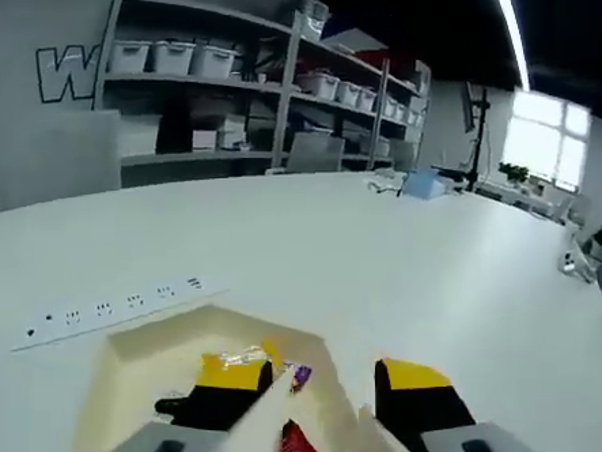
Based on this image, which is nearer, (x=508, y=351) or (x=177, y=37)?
(x=508, y=351)

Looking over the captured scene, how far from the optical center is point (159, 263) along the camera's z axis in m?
0.382

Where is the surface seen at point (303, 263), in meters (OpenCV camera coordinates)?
(0.004, 0.057, 0.440)

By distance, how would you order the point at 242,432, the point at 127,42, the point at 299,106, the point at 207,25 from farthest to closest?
the point at 299,106
the point at 207,25
the point at 127,42
the point at 242,432

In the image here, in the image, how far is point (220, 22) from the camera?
1757mm

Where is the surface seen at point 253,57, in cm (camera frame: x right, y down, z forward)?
(-50.1, -167.8, 250.5)

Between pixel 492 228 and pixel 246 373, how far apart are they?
0.934 meters

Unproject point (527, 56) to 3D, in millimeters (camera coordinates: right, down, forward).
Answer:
(3269, -2569, 2668)

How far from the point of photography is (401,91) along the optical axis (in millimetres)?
3681

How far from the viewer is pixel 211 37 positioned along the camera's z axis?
2.100 metres

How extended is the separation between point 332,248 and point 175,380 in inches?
14.12

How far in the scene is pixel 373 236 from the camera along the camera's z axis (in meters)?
0.587

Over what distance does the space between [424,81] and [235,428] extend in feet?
16.548

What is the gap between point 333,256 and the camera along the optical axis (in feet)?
1.547

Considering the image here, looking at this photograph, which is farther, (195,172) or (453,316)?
(195,172)

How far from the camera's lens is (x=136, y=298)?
0.295 metres

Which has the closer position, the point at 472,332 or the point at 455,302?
the point at 472,332

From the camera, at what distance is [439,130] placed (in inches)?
177.67

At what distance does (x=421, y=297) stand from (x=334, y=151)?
85.41 inches

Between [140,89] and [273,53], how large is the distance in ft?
4.610

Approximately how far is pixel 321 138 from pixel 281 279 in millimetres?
2181

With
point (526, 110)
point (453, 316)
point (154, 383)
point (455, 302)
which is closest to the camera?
point (154, 383)

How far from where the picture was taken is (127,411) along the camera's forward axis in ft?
0.499
